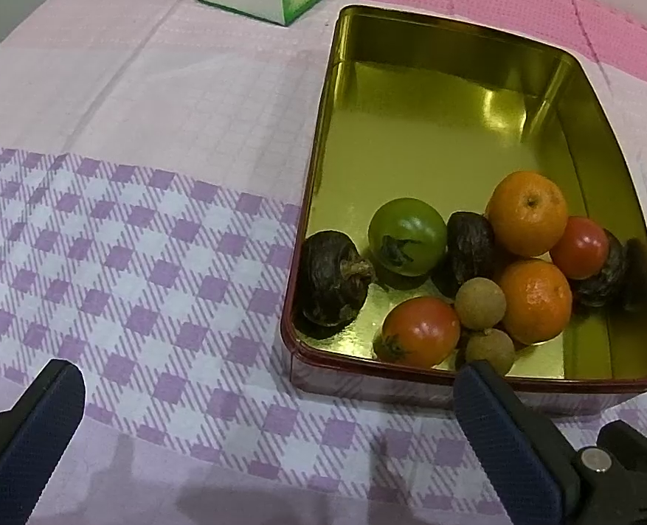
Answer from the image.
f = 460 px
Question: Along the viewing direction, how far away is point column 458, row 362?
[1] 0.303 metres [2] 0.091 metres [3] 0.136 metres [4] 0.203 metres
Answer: 4

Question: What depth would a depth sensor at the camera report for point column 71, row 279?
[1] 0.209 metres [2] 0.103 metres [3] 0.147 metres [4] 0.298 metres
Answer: 1

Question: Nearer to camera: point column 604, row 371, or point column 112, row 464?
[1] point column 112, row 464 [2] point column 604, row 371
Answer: 1

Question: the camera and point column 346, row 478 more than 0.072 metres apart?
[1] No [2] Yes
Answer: 2

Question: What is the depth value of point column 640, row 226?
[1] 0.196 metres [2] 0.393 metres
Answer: 1

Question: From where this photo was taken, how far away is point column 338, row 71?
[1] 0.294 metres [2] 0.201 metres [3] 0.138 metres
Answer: 1

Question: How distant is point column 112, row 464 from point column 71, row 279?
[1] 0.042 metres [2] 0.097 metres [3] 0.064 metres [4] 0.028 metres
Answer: 2

